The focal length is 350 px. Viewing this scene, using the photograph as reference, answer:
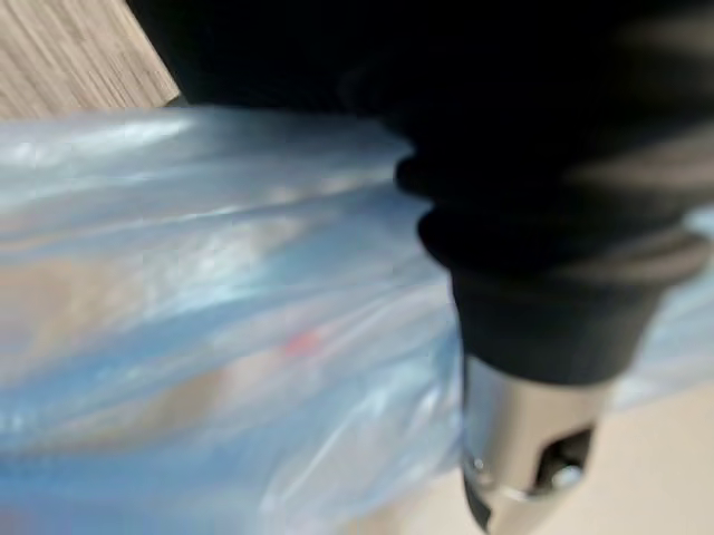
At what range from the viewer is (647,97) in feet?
0.35

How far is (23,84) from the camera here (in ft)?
2.43

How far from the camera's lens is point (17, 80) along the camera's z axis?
0.73m

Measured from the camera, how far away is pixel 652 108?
107mm
